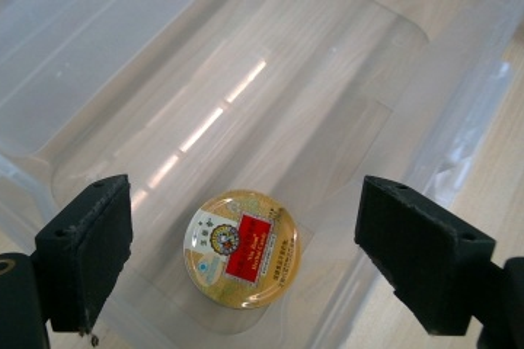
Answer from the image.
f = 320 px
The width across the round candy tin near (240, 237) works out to 68 millimeters.
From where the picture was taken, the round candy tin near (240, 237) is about 187 millimeters away.
